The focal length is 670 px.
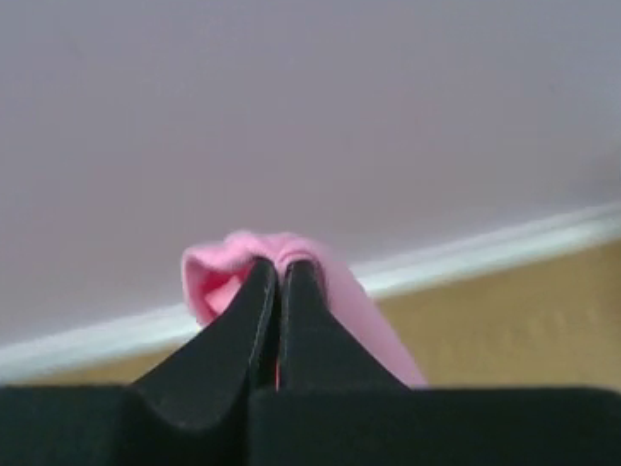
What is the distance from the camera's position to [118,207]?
1.596 ft

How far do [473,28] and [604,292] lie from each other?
0.26m

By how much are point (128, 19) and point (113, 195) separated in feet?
0.55

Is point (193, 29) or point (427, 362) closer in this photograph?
point (193, 29)

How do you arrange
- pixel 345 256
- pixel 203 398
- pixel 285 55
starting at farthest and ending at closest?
pixel 345 256 > pixel 285 55 > pixel 203 398

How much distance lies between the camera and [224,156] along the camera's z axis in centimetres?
44.3

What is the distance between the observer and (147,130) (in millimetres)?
413

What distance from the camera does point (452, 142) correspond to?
0.45 meters

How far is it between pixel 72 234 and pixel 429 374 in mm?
299

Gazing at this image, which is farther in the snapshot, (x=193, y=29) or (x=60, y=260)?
(x=60, y=260)

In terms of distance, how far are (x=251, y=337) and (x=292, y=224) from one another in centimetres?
43.0

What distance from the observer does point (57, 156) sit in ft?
1.40

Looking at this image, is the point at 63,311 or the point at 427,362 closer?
the point at 427,362

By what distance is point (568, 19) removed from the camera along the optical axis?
14.25 inches

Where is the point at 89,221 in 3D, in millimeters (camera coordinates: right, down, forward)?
(-165, -9, 499)

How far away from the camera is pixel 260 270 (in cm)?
13.8

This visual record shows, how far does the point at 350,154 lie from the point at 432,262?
16.7 centimetres

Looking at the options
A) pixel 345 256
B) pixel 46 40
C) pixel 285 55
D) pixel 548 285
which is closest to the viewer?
pixel 46 40

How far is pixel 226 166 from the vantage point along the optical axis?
1.488 ft

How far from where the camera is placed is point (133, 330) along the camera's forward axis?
0.66m

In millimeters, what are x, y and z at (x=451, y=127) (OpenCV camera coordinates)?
(93, -70, 440)

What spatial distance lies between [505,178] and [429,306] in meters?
0.13

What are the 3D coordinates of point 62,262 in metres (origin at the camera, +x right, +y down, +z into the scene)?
(-0.203, 0.023, 0.549)
